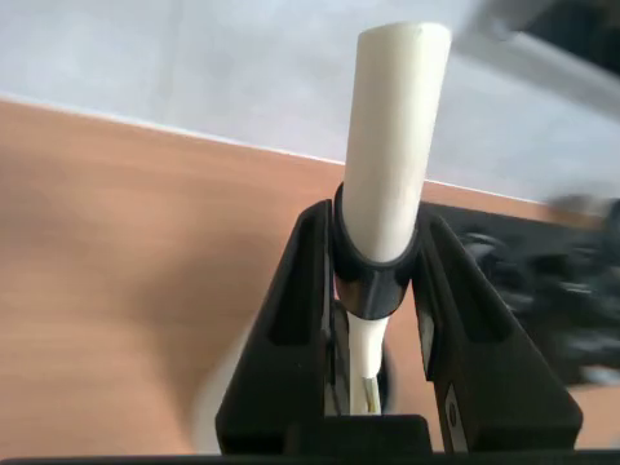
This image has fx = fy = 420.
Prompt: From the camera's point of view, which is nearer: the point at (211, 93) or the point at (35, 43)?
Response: point at (35, 43)

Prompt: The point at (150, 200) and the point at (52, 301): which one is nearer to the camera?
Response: point at (52, 301)

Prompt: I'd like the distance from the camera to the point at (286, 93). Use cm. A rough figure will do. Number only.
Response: 75

